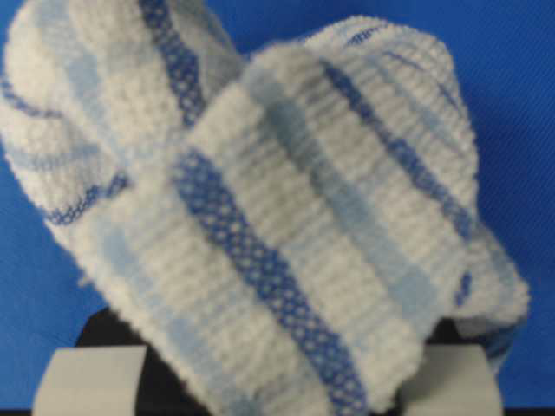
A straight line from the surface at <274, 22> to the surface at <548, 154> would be 8.7cm long.
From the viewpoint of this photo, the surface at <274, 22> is 15.9cm away.
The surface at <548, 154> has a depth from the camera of 16.1cm.
